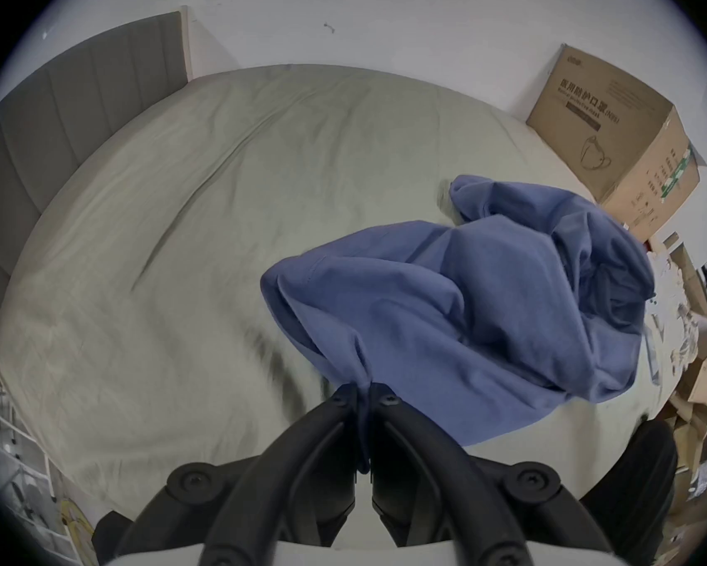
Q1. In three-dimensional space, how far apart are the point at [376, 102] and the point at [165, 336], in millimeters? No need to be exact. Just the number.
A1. 526

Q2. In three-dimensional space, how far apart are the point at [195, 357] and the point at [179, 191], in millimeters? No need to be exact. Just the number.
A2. 193

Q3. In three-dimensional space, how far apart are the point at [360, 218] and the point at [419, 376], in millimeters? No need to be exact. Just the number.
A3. 145

